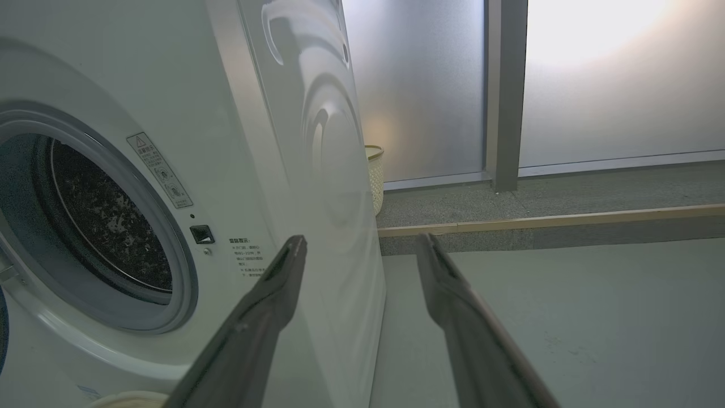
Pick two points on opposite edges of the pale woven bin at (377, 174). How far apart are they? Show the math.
Real size: about 21.2 cm
Edges: (373, 145), (382, 204)
Size in pixels = sqrt((382 - 373)^2 + (204 - 145)^2) = 60 px
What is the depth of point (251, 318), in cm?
7.0
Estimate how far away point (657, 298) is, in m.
0.696
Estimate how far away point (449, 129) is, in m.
1.116
